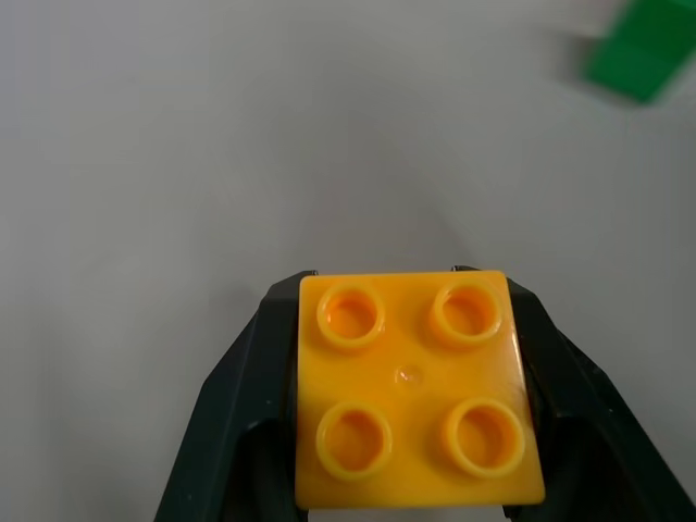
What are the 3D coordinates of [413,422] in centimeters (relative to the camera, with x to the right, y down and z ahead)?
(0.9, 2.3, 6.2)

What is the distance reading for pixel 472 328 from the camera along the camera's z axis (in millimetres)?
70

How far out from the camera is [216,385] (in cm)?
6.4

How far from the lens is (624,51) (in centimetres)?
15.6

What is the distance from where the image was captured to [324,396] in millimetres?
63

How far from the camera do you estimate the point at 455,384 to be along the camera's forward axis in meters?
0.064

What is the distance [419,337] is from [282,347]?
22 mm

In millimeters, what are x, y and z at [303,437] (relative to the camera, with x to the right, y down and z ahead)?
(-7, 25, 61)

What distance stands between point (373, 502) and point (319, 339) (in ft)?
0.079

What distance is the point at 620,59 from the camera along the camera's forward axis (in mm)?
159

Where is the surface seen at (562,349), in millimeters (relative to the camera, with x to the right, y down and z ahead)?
(34, 14, 68)

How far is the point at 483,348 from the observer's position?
6.6 centimetres

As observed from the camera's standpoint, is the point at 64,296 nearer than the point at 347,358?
No

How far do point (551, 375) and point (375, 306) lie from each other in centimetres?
2.8

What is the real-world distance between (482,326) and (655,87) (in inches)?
6.05

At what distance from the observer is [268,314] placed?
2.93 inches

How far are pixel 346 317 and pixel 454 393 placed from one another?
2.0 cm

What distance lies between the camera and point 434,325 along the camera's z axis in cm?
6.6

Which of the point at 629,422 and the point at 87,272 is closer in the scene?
the point at 629,422
